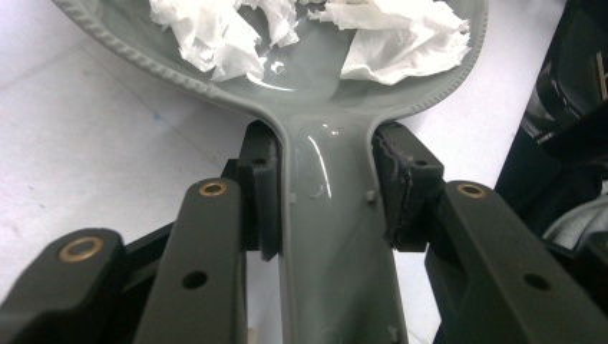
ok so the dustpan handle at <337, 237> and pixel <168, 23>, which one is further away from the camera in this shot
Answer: pixel <168, 23>
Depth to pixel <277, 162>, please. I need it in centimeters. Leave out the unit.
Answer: 9.2
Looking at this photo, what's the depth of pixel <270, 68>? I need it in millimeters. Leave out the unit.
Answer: 122
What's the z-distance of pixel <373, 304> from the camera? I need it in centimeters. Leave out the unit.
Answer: 7.7
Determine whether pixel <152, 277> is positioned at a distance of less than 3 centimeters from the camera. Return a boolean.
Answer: False
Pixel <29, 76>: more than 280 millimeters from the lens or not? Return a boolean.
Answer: False
